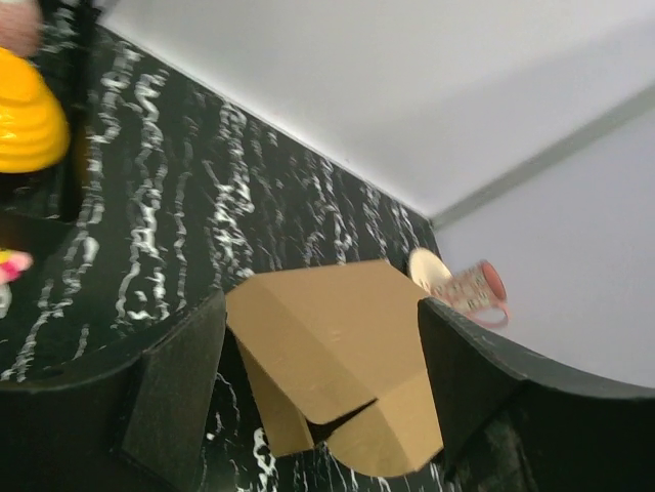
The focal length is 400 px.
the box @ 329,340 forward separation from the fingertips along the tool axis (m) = 0.094
